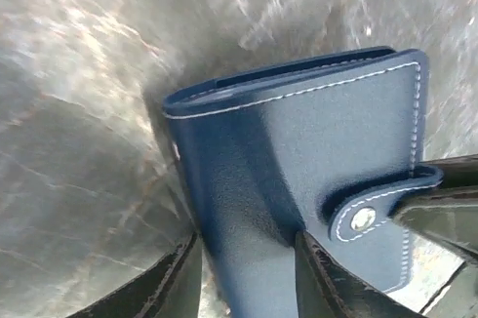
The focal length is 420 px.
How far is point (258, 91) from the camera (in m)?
0.115
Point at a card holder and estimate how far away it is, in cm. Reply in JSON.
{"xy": [290, 139], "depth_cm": 12.5}
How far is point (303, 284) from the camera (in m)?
0.118
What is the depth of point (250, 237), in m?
0.142
